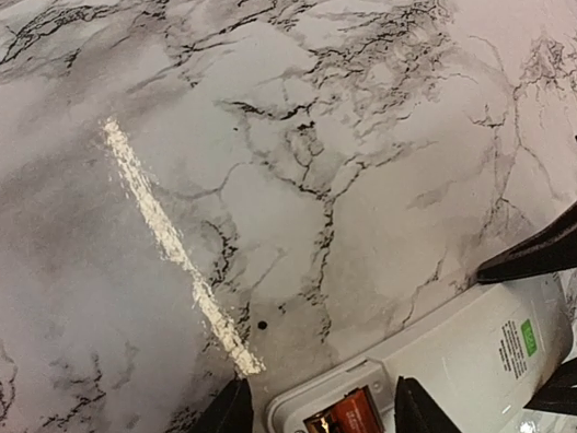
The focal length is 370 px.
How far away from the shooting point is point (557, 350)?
123 mm

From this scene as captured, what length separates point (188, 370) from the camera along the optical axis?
9.7 centimetres

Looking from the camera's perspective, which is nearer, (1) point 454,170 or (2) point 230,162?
(2) point 230,162

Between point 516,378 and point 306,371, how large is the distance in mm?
81

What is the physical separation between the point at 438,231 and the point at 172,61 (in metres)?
0.12

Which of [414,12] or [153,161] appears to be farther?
[414,12]

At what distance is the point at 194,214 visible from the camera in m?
0.11

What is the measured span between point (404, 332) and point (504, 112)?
0.13 meters

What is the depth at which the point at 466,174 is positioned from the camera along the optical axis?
0.15 metres

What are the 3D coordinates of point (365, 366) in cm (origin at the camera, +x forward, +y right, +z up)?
(10.2, 2.2, -4.5)

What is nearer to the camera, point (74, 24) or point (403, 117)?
point (74, 24)

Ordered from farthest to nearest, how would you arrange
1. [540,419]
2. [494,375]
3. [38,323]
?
[540,419], [494,375], [38,323]

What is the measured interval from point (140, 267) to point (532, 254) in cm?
12.5

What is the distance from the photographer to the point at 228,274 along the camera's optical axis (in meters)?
0.11

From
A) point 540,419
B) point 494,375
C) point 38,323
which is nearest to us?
point 38,323

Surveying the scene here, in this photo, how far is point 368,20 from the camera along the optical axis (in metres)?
0.15

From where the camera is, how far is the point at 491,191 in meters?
0.15

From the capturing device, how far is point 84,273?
0.09m

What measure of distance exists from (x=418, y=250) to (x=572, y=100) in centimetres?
20.1

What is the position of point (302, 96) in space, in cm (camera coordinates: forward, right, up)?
(12.7, 0.5, 4.3)

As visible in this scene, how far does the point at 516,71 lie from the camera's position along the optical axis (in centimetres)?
18.2

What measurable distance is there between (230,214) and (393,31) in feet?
0.38

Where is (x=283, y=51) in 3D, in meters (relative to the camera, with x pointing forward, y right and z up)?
(0.129, -0.003, 0.061)
